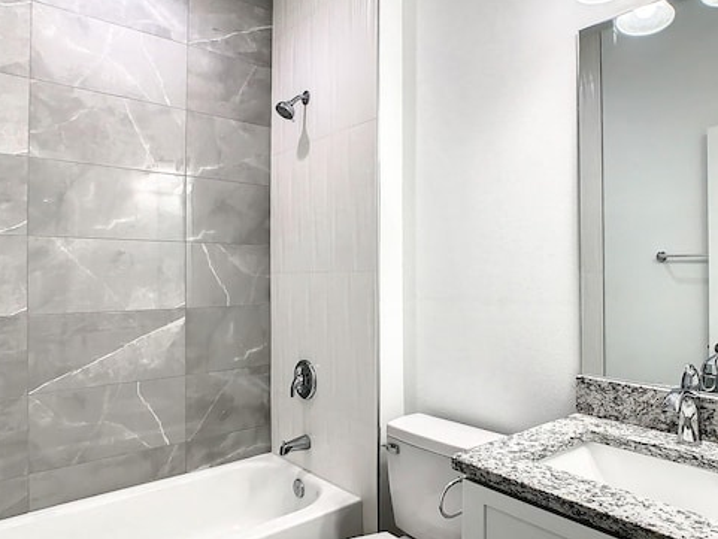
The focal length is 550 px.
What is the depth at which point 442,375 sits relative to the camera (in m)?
1.95

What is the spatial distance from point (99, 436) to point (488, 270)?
1603mm

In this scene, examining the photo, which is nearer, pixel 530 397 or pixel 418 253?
pixel 530 397

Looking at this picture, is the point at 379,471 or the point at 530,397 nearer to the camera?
the point at 530,397

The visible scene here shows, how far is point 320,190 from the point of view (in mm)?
2285

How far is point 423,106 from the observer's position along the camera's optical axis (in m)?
2.00

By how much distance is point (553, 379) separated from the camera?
5.21 ft

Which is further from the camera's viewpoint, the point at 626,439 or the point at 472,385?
the point at 472,385

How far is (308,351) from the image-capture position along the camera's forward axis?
2366 millimetres

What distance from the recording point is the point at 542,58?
160 cm

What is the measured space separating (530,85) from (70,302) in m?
1.80

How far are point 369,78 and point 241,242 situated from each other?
96 cm

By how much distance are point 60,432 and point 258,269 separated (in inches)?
39.2

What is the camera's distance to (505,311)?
172 centimetres

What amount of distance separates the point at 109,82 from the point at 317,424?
1601 millimetres

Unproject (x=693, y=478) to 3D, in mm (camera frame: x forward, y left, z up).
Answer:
(1140, -711, -444)

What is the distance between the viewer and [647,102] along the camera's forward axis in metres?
1.38

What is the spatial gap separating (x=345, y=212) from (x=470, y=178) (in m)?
0.55

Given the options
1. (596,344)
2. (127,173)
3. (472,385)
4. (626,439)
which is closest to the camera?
(626,439)

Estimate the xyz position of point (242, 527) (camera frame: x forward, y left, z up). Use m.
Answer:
(2.36, 0.48, -1.08)

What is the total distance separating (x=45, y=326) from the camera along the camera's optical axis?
2.06m

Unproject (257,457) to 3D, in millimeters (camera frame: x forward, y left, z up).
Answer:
(2565, 461, -861)

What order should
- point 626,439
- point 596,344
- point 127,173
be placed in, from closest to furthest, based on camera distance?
1. point 626,439
2. point 596,344
3. point 127,173
